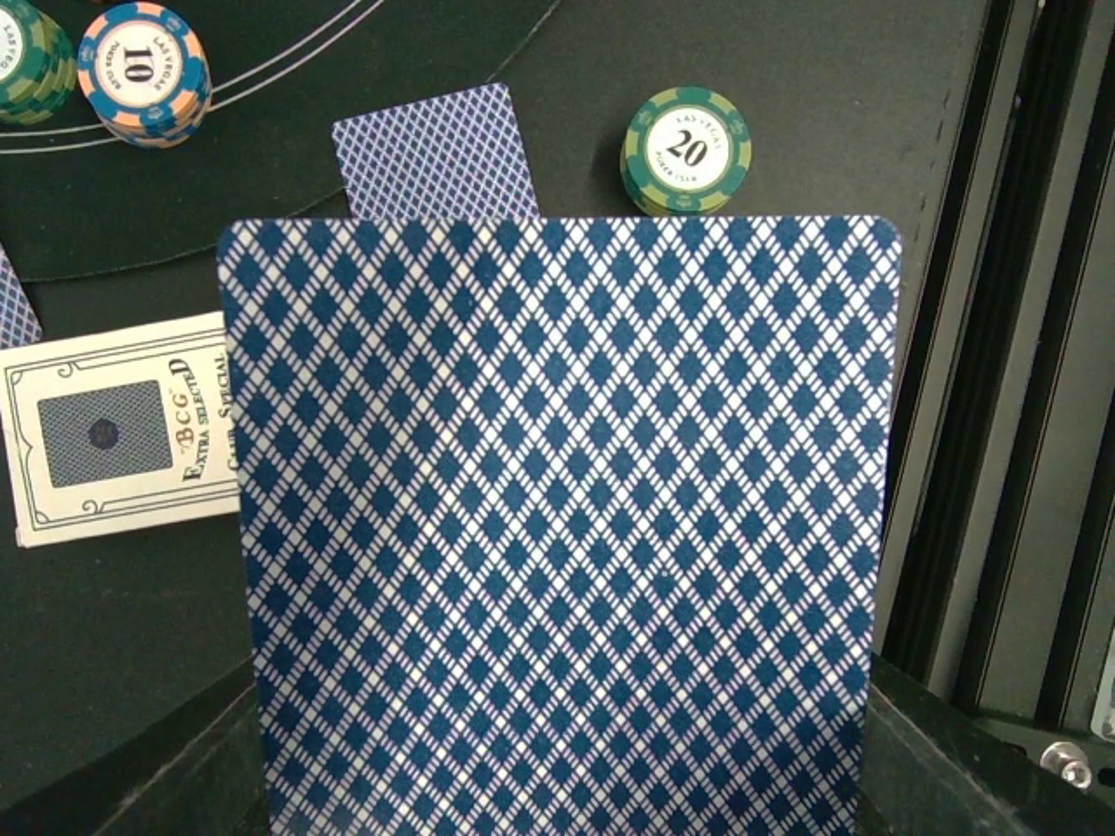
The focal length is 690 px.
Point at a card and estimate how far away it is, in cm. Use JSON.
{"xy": [117, 418], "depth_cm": 21.7}
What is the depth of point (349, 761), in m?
0.071
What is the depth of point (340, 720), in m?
0.070
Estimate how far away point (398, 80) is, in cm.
23.4
